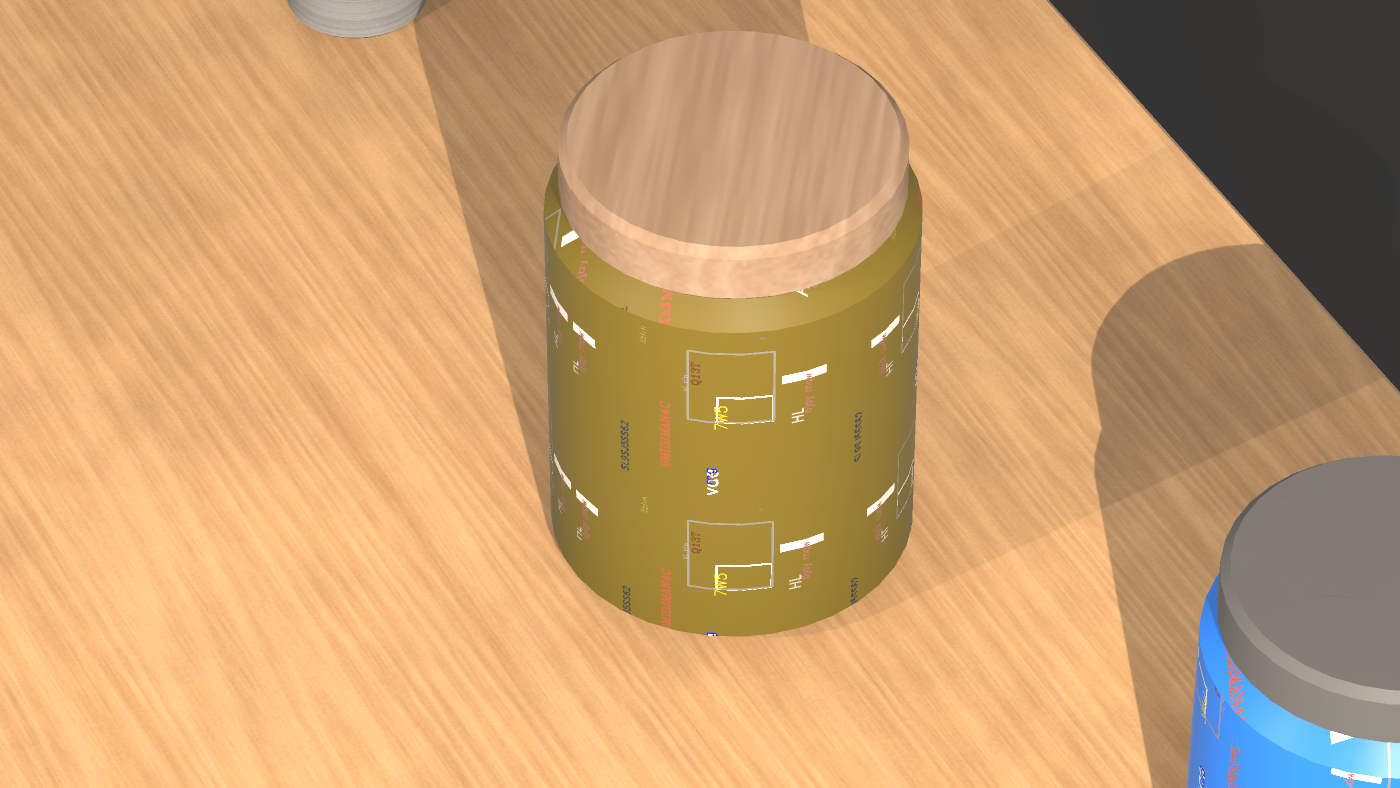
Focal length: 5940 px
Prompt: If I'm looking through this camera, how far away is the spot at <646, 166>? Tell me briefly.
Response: The camera is 1.29 metres from the spot at <646, 166>.

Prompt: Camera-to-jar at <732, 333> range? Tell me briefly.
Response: Depth: 1.28 metres.

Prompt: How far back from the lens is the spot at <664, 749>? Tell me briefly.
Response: Roughly 1.32 metres.

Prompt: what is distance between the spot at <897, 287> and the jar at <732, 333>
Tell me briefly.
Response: Approximately 0.04 metres.

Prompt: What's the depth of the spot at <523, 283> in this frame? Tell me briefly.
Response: I'd say 1.44 metres.

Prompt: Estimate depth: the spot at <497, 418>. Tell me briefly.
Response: About 1.40 metres.

